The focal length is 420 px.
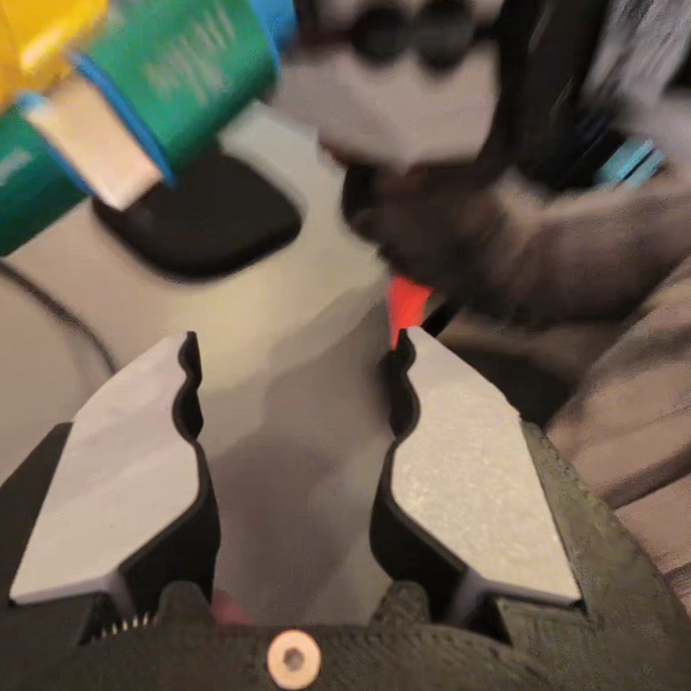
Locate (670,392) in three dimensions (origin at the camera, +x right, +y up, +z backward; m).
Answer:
(0.180, -0.029, -0.263)

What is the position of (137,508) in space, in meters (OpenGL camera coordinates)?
(-0.035, -0.027, -0.066)

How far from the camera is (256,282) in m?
0.34

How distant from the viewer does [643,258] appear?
13.97 inches

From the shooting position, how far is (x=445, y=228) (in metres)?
0.30

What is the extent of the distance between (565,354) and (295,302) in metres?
0.25

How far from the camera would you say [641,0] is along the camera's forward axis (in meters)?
0.16

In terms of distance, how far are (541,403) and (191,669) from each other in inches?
14.61

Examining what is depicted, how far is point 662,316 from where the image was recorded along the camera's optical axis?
0.31 metres

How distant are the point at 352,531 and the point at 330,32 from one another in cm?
23.8

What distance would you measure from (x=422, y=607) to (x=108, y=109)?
0.08 m

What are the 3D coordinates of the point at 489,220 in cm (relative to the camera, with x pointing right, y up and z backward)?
(9.4, 8.3, -30.9)

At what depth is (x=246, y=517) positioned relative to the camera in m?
0.22

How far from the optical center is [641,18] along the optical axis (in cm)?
16.3

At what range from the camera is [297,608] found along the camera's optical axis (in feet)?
0.68

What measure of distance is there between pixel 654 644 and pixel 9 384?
0.26 m

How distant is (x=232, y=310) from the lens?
313 mm
